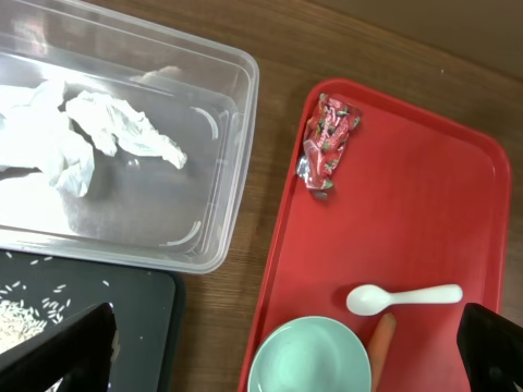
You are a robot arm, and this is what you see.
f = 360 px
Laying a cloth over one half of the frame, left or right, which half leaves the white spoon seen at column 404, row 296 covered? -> right
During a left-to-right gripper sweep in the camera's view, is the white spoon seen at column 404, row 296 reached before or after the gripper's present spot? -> after
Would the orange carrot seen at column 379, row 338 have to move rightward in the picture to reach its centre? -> no
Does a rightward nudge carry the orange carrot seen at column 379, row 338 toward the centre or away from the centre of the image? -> away from the centre
